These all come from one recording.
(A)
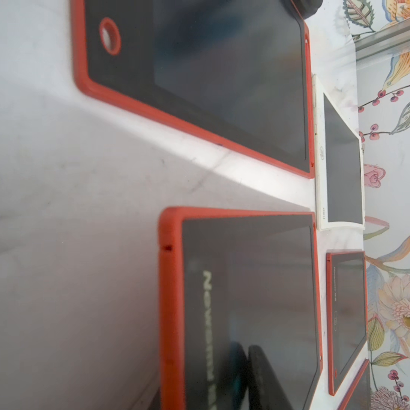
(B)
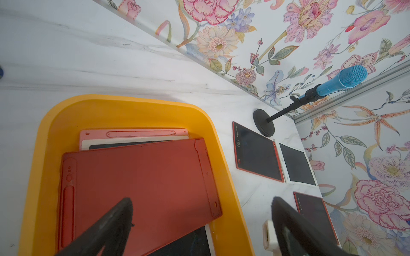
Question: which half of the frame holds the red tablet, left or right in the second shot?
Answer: left

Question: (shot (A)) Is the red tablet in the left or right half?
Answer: right

